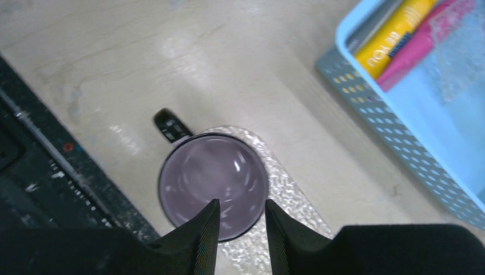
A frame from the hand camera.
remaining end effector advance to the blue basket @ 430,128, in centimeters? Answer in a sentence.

The along-axis distance from the fingertips to the blue basket @ 430,128 works out to 14.7 cm.

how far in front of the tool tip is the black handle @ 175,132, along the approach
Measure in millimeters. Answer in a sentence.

Only counting the approach direction, the black handle @ 175,132 is forward of the fingertip plane by 71 mm.

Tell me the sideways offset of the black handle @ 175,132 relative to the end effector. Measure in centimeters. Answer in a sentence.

The side offset from the fingertips to the black handle @ 175,132 works out to 5.5 cm left.

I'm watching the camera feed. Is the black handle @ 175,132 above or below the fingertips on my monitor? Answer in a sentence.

The black handle @ 175,132 appears above the fingertips in the 2D image.

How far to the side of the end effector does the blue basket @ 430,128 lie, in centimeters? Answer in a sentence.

The arm's lateral step to align the jaws with the blue basket @ 430,128 is 23.0 cm right.

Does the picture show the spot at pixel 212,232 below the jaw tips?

Yes.

